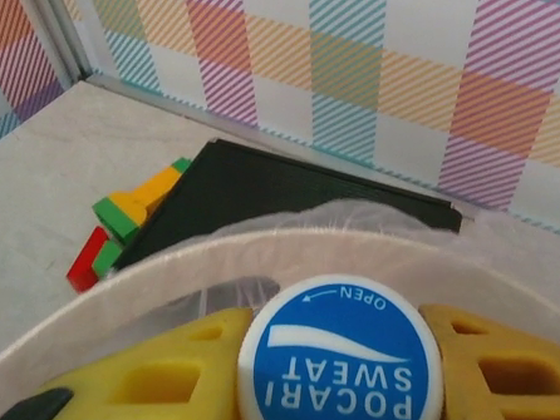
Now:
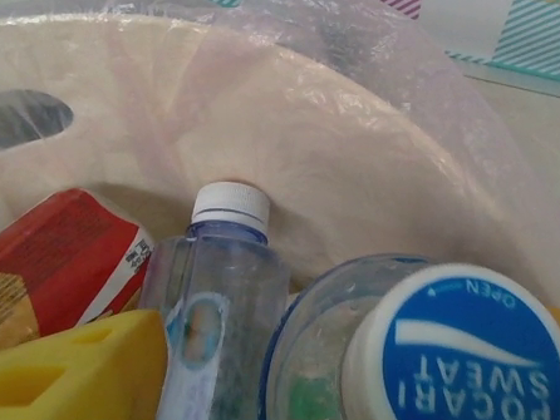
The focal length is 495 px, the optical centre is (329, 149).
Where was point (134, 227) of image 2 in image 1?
hidden
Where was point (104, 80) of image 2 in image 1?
hidden
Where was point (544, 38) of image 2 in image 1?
out of view
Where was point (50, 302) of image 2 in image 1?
out of view
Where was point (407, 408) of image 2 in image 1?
on the gripper
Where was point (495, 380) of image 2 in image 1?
on the gripper
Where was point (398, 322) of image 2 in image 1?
moved
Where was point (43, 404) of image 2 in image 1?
on the gripper
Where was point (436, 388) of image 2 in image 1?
on the gripper
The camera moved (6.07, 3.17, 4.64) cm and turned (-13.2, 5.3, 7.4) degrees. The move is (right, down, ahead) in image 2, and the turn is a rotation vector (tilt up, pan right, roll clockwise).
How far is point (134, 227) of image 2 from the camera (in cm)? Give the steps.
In image 1: hidden, so can't triangulate
Depth ≈ 19.9 cm
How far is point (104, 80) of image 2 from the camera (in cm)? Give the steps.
In image 1: hidden, so can't triangulate
Depth ≈ 17.5 cm
